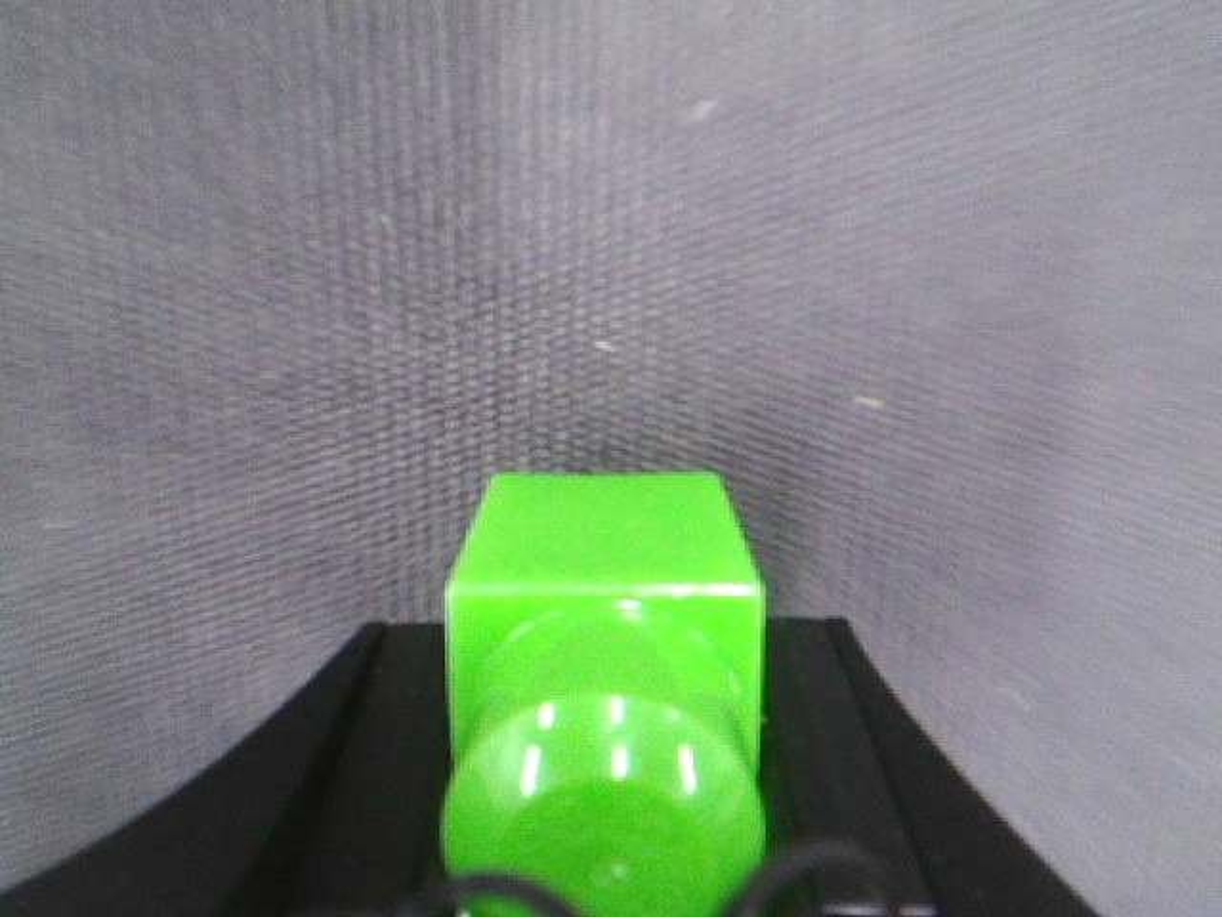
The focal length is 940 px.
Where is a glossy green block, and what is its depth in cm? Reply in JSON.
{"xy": [604, 600], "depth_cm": 9.4}
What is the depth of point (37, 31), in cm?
12.0
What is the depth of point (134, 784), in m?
0.146
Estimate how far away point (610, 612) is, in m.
0.094
